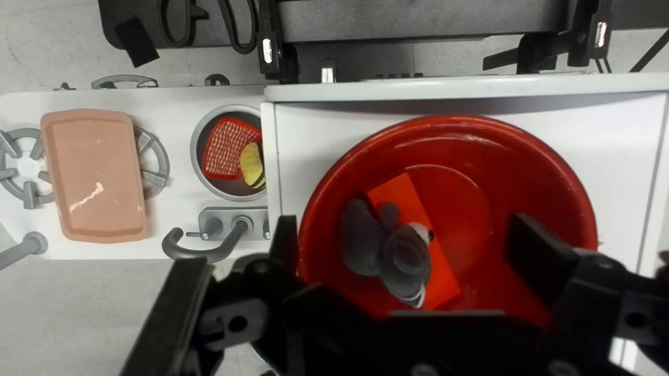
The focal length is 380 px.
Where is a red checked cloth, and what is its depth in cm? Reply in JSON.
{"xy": [235, 133], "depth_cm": 64.5}
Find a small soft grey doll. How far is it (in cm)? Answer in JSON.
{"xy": [384, 248], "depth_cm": 21.6}
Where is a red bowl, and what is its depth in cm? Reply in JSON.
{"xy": [488, 174], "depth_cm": 23.3}
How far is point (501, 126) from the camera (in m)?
0.191
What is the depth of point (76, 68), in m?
1.074
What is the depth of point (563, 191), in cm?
19.9
